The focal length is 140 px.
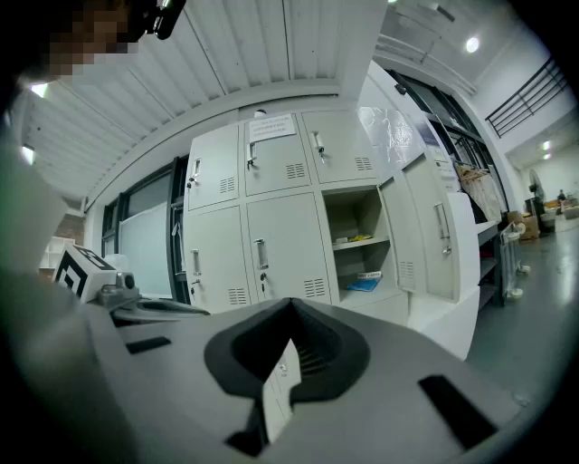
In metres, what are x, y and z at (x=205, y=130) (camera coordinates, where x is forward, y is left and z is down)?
(1.244, 1.023, -1.213)

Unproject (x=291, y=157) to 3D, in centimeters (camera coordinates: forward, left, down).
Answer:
(53.2, 0.0, -31.4)

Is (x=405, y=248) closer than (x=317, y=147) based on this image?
Yes

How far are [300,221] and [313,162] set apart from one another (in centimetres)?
25.5

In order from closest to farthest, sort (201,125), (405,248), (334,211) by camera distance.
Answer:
(405,248)
(334,211)
(201,125)

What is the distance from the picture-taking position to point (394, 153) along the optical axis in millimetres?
552

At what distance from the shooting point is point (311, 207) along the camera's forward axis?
0.498 metres

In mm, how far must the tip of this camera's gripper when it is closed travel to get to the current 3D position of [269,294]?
408

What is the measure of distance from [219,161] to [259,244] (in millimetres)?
439

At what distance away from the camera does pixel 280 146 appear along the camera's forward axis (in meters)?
0.543

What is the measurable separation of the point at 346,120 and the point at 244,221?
2.260 ft

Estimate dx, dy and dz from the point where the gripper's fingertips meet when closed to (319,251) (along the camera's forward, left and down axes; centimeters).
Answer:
(36.9, -10.6, 1.6)

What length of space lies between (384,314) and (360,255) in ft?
1.555

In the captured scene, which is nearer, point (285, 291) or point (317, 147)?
point (285, 291)

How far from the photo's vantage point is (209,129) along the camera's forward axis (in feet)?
4.068

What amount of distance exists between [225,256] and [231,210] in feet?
0.605

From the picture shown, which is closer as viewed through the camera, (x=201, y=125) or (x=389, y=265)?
(x=389, y=265)

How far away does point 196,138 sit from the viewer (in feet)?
1.960

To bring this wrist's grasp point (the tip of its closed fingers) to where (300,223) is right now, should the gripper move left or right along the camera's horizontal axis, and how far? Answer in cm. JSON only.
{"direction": "right", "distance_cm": 4.0}

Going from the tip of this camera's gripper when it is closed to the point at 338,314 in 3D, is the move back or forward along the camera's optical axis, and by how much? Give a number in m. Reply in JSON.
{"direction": "back", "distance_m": 0.031}

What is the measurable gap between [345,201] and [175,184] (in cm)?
199.8

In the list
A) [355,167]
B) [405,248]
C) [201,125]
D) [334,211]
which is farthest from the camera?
[201,125]

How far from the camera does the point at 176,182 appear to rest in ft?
4.723

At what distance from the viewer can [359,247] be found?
869 mm

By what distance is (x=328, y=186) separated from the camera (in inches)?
19.86

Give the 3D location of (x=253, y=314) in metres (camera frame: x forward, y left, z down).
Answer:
(0.079, 0.025, 0.054)

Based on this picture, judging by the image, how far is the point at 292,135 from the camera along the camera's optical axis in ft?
1.796
